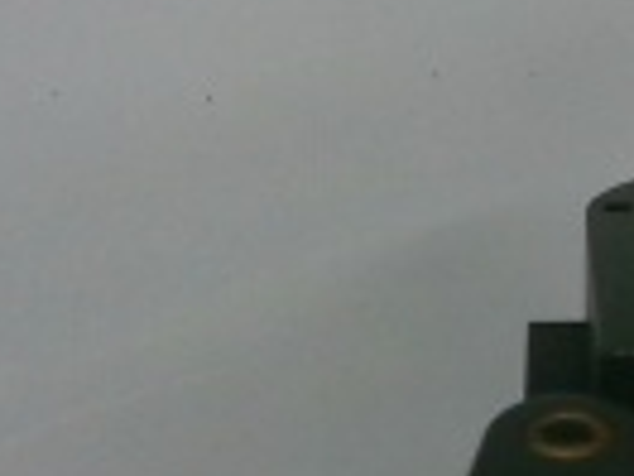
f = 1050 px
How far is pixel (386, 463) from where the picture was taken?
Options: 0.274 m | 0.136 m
0.136 m
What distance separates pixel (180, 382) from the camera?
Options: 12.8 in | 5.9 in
5.9 in
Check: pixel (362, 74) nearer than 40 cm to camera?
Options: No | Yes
Yes
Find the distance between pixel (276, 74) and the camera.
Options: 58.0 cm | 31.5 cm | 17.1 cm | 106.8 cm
17.1 cm
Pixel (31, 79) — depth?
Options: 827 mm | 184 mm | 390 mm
184 mm
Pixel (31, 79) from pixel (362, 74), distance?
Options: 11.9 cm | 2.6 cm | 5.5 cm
5.5 cm
